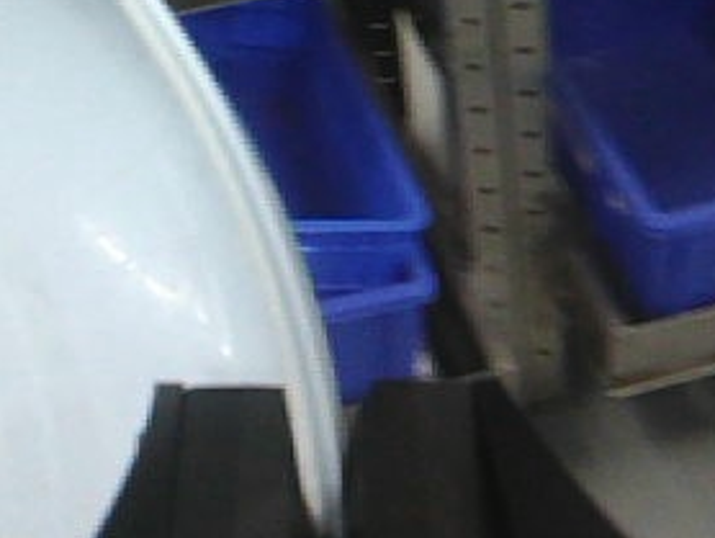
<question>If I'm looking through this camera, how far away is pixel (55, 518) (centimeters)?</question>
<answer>15 cm</answer>
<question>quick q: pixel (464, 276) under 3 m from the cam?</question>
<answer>yep</answer>
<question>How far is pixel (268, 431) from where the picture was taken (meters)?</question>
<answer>0.11 m</answer>
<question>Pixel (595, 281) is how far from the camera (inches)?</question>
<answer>55 in</answer>
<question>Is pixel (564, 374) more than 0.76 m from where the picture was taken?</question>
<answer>yep</answer>
